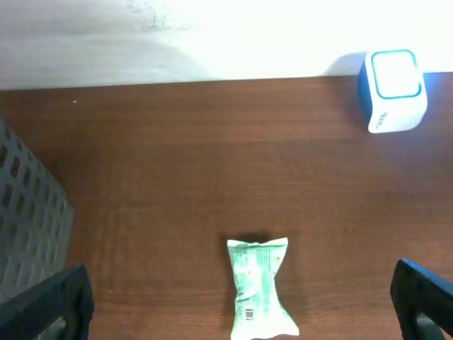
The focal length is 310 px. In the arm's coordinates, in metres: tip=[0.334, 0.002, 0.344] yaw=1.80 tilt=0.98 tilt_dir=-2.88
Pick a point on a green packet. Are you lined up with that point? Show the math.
Green packet: at (262, 319)
Going straight down, the gripper lands at: (257, 331)
Gap right in the image ≈ 0.008 m
Gap up in the image ≈ 0.012 m
Image right, in the arm's axes = (cos(yaw), sin(yaw)) = (cos(1.80), sin(1.80)) = (-0.227, 0.974)
Image up, in the arm's axes = (-sin(yaw), cos(yaw)) = (-0.974, -0.227)
Move = gap right × image right + gap up × image up = 0.008 × (-0.227, 0.974) + 0.012 × (-0.974, -0.227) = (-0.014, 0.005) m
New position = tip + move = (0.334, 0.002) + (-0.014, 0.005) = (0.320, 0.007) m
Distance to move = √((-0.014)² + 0.005²) = 0.015 m
Lined up (within 0.02 m)? 0.015 < 0.02, so yes
